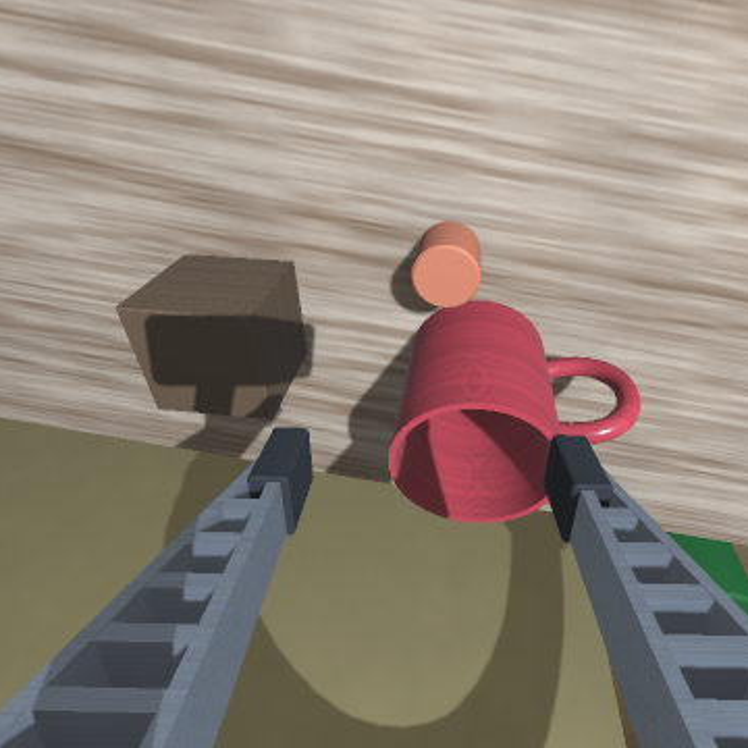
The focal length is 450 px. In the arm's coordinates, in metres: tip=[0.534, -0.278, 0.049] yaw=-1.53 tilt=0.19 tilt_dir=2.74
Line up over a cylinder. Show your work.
Cylinder: pixel (447, 264)
Spot straight below the gripper: (449, 288)
Gap right in the image ≈ -0.002 m
Gap up in the image ≈ 0.011 m
Image right, in the arm's axes = (cos(yaw), sin(yaw)) = (cos(-1.53), sin(-1.53)) = (0.041, -0.999)
Image up, in the arm's axes = (-sin(yaw), cos(yaw)) = (0.999, 0.041)
Move = gap right × image right + gap up × image up = -0.002 × (0.041, -0.999) + 0.011 × (0.999, 0.041) = (0.011, 0.002) m
New position = tip + move = (0.534, -0.278) + (0.011, 0.002) = (0.545, -0.276) m
Distance to move = √(0.011² + 0.002²) = 0.011 m
Lined up to begin with (within 0.02 m)? 0.011 < 0.02, so yes
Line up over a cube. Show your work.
Cube: pixel (219, 335)
Spot straight below the gripper: (449, 288)
Gap right in the image ≈ -0.095 m
Gap up in the image ≈ -0.016 m
Image right, in the arm's axes = (cos(yaw), sin(yaw)) = (cos(-1.53), sin(-1.53)) = (0.041, -0.999)
Image up, in the arm's axes = (-sin(yaw), cos(yaw)) = (0.999, 0.041)
Move = gap right × image right + gap up × image up = -0.095 × (0.041, -0.999) + (-0.016) × (0.999, 0.041) = (-0.020, 0.094) m
New position = tip + move = (0.534, -0.278) + (-0.020, 0.094) = (0.514, -0.184) m
Distance to move = √((-0.020)² + 0.094²) = 0.096 m
Lined up to begin with (within 0.02 m)? 0.096 ≥ 0.02, so no
